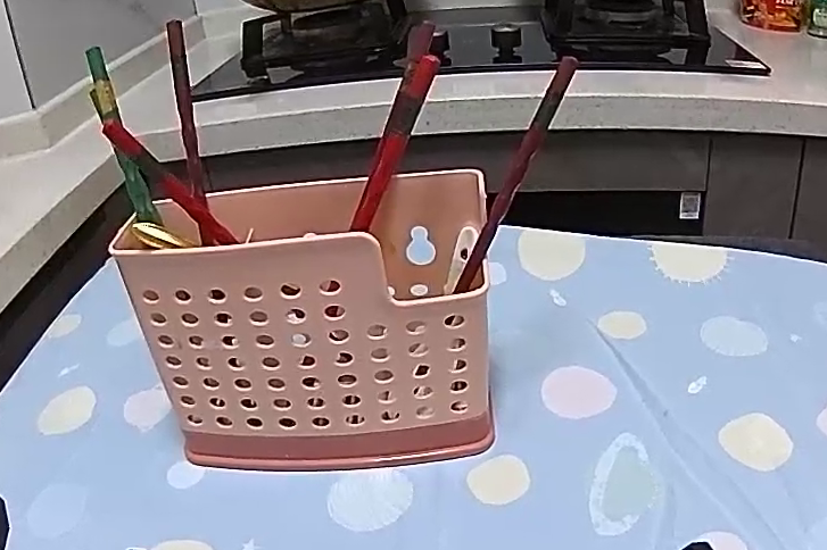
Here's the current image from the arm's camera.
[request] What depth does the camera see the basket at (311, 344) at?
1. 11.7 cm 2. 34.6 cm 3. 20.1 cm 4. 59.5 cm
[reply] 2
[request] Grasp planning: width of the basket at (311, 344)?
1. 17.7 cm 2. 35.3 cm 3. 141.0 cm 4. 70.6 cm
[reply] 1
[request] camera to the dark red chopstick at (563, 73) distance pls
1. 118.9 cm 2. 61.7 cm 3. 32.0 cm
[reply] 3
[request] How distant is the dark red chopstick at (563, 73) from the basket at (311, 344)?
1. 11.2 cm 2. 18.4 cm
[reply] 2
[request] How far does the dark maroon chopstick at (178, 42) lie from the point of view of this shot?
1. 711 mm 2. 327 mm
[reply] 2
